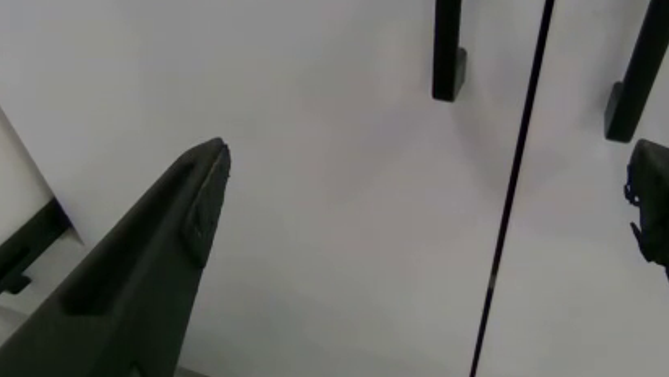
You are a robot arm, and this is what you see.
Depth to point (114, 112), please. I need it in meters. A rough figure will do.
0.40 m

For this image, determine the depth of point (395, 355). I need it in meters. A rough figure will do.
0.48 m

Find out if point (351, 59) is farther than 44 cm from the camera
nope

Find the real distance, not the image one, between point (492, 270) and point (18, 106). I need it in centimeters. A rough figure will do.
38 cm

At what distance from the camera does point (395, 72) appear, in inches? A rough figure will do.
11 in

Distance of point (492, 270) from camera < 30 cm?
nope

